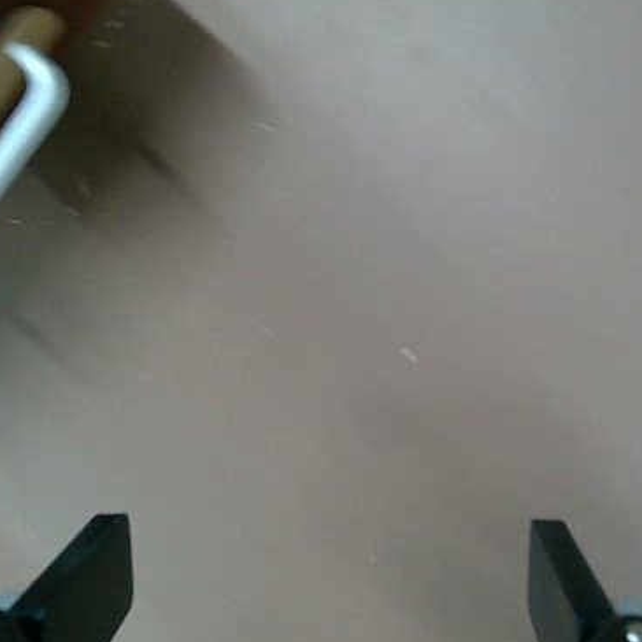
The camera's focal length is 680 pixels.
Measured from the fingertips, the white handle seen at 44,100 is 30 centimeters away.
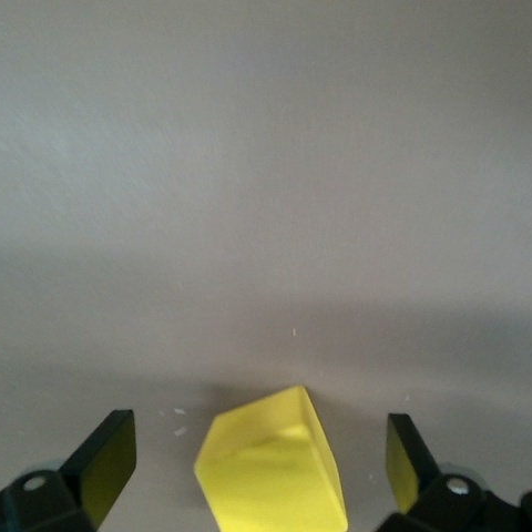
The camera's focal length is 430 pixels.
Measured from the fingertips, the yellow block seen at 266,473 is 3 centimeters away.
